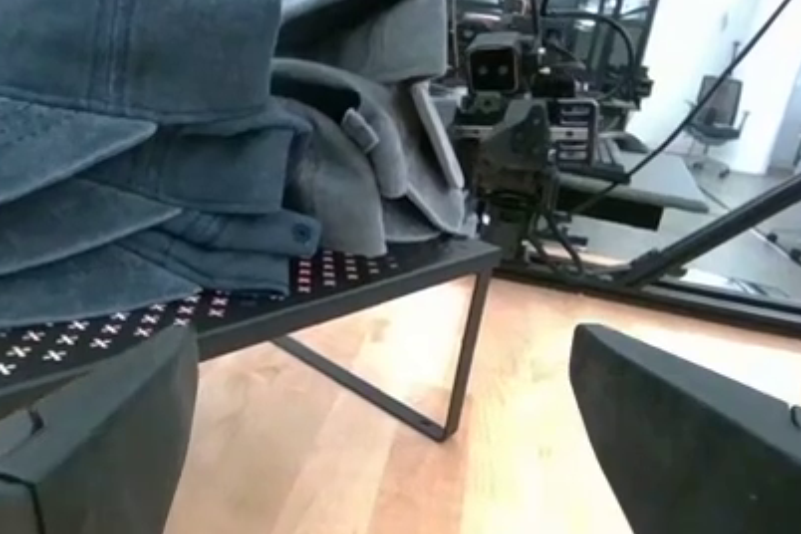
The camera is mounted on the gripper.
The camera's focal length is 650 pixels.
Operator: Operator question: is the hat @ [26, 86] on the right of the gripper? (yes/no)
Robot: no
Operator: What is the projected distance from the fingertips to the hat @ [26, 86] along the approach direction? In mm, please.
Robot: 120 mm
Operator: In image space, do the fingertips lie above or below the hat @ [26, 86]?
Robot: below
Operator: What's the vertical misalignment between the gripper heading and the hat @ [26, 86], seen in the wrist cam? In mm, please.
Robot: up by 28 mm
